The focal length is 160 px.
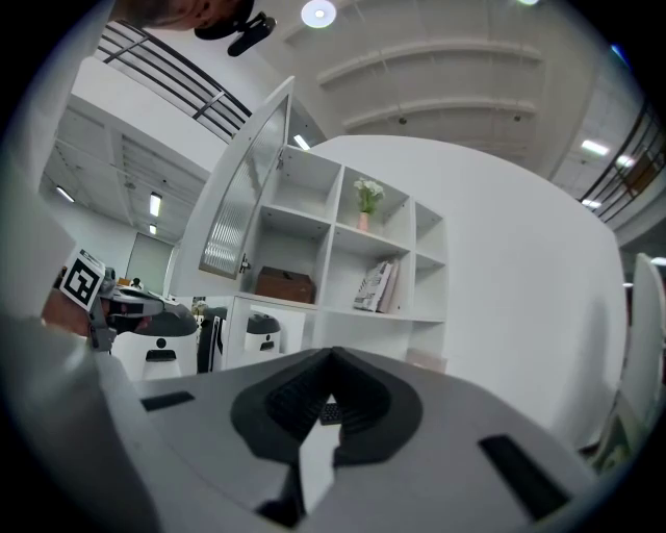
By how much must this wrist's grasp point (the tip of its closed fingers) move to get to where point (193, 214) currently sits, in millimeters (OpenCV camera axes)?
(-193, -129, 66)

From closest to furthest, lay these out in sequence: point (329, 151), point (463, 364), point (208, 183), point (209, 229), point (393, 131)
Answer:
point (208, 183) → point (209, 229) → point (463, 364) → point (329, 151) → point (393, 131)

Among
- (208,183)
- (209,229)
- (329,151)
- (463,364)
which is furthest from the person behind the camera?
(329,151)

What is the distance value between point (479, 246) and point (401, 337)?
0.789 meters

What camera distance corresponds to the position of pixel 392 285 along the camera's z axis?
719 mm

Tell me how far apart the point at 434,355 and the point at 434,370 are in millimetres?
95

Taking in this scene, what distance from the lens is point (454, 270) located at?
0.800 meters

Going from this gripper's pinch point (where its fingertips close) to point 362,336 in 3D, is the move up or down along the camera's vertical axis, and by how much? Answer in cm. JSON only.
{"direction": "down", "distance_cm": 38.0}

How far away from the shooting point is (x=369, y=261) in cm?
87.8

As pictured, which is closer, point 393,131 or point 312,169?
point 312,169

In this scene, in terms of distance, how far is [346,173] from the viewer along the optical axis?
0.681 metres

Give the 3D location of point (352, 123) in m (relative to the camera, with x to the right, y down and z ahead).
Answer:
(0.548, -4.335, 3.703)

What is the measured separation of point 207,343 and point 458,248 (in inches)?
78.56

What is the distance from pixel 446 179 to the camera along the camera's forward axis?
1.045 m

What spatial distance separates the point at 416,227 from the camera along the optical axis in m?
0.989

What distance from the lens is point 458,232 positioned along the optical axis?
86.8 centimetres

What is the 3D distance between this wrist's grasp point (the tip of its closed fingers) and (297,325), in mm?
1474

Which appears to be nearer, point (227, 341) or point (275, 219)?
point (227, 341)

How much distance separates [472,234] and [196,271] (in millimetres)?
1300

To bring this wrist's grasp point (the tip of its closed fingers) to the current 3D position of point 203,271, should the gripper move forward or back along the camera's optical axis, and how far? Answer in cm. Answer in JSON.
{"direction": "forward", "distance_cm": 12.2}

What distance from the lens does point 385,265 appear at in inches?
28.55

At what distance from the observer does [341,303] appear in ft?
2.631

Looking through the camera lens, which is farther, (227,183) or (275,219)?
(275,219)

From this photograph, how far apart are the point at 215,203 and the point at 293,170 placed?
595mm

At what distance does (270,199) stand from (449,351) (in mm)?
1141

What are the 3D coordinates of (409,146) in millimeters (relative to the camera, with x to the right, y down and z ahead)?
(831, -1344, 1377)

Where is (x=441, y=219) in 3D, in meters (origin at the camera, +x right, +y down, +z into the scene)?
(0.675, -0.308, 0.850)
